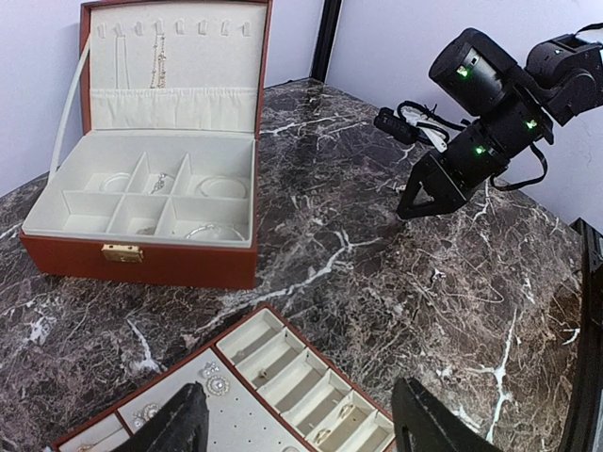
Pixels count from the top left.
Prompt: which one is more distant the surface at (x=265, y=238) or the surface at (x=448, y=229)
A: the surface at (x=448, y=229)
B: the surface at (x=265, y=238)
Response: A

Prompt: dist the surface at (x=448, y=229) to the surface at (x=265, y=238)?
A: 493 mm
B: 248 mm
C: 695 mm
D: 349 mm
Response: B

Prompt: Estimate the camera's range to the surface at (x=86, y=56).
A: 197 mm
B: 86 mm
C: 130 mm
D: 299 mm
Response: D

